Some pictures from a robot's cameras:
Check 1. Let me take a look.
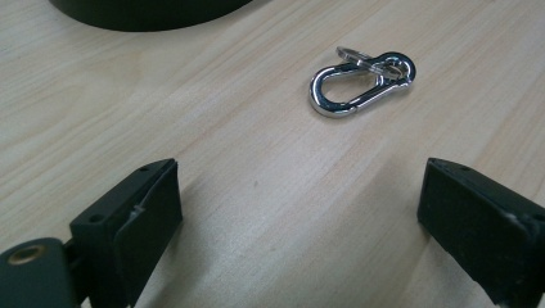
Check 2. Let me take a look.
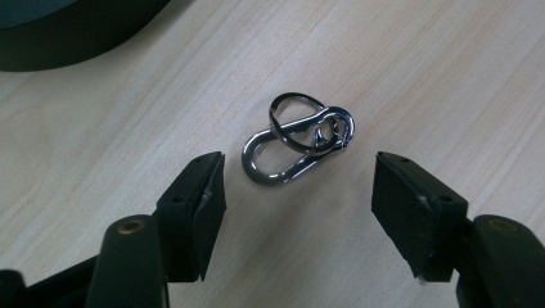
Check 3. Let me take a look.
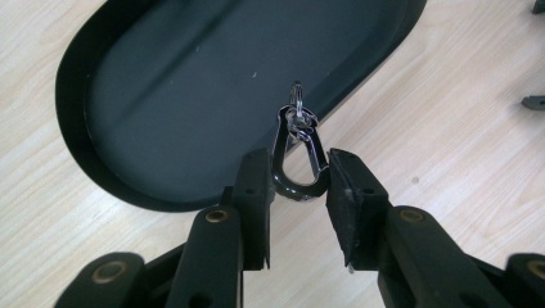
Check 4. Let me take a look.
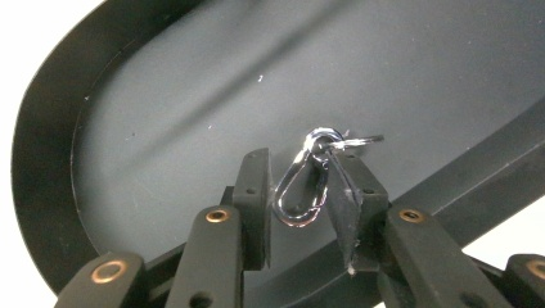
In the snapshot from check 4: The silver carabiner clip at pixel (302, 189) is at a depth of 13.4 centimetres.
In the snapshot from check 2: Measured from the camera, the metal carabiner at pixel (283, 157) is 11.9 centimetres away.
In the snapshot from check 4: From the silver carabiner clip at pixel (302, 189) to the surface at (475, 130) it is 8.7 centimetres.
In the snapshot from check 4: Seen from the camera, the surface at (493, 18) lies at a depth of 13.1 centimetres.
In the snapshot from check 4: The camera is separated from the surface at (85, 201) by 13.6 centimetres.
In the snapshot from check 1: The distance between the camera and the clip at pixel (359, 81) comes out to 13.0 centimetres.
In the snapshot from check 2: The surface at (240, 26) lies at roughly 12.2 centimetres from the camera.
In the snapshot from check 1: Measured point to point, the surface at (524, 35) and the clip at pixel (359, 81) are 10.0 centimetres apart.
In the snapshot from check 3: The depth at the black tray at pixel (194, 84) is 21.7 centimetres.
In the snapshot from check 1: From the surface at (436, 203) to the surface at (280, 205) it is 4.9 centimetres.
